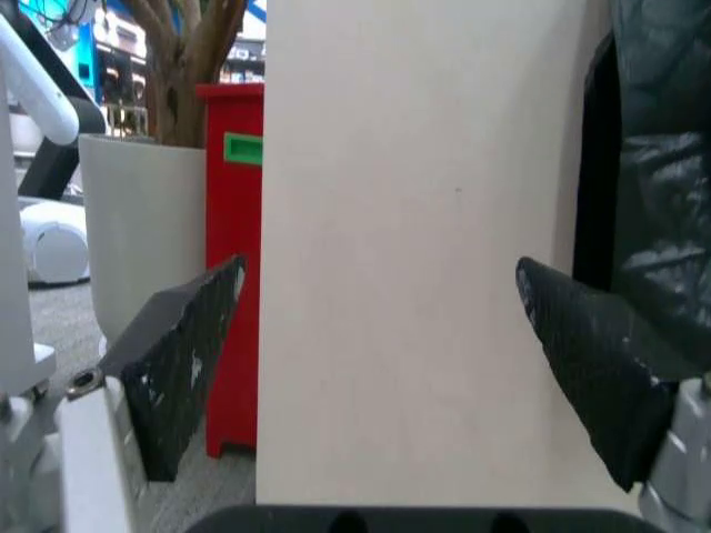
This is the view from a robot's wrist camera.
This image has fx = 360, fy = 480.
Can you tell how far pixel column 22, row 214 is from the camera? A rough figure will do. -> About 1361 mm.
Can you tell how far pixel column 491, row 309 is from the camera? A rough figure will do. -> About 504 mm.
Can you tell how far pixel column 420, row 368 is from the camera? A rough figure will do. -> About 533 mm.
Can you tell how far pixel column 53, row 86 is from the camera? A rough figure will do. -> About 1468 mm.
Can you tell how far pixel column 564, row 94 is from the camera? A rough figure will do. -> About 448 mm.
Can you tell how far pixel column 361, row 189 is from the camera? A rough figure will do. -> About 506 mm.
